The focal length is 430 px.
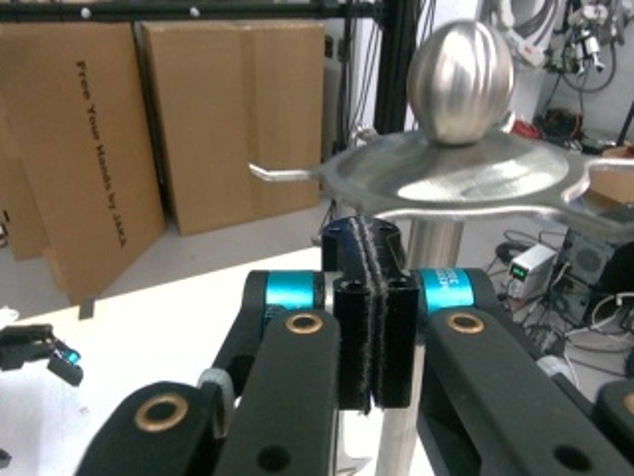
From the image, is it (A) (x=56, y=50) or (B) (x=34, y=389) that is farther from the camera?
(A) (x=56, y=50)

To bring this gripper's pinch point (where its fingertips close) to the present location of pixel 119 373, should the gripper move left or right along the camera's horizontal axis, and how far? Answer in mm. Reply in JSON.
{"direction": "left", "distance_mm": 260}

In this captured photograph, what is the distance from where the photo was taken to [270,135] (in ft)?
6.462

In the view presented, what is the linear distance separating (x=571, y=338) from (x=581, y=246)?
1.066 ft

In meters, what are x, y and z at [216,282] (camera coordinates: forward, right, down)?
(0.712, -0.165, 0.074)

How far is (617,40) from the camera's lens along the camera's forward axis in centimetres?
247.5

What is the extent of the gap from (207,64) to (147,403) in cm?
180.7

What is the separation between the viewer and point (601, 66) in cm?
236.9

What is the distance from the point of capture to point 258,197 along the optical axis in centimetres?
208.9

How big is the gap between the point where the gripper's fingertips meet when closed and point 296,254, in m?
0.696

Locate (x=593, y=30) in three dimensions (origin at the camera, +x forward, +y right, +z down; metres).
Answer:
(2.416, 1.559, -1.169)

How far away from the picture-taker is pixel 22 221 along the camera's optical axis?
165.8cm

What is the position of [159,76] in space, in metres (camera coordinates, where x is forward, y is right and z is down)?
(1.603, -0.591, -0.606)

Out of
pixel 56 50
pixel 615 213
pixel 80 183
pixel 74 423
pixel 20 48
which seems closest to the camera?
pixel 74 423

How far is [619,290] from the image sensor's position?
59.41 inches

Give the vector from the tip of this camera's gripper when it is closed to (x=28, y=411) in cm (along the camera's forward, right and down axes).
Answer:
(38.4, -34.5, 19.6)

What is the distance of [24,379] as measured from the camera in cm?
53.6

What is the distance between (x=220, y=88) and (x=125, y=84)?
359 millimetres

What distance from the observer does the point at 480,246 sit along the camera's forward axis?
79.40 inches

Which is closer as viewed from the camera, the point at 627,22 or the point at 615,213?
the point at 615,213

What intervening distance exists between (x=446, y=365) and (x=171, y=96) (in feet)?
5.865

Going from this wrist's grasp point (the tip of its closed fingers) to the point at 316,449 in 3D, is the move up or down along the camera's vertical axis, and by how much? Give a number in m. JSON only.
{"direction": "down", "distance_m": 0.017}

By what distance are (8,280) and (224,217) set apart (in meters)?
0.896

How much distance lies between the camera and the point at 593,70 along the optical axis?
2734mm

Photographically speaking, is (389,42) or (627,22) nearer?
(389,42)

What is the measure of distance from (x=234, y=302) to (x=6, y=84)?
0.957 m

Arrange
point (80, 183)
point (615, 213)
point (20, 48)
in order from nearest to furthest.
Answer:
point (20, 48)
point (80, 183)
point (615, 213)
